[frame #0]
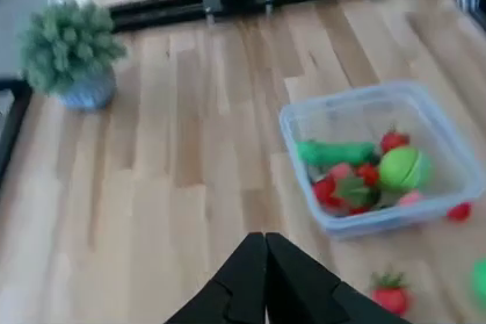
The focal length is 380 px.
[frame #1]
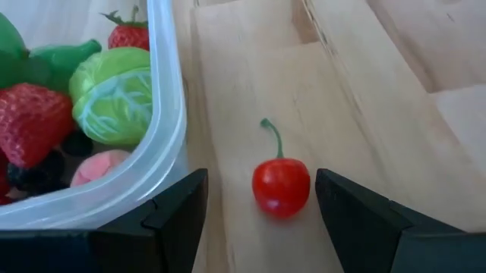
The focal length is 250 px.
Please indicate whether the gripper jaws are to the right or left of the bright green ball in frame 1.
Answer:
right
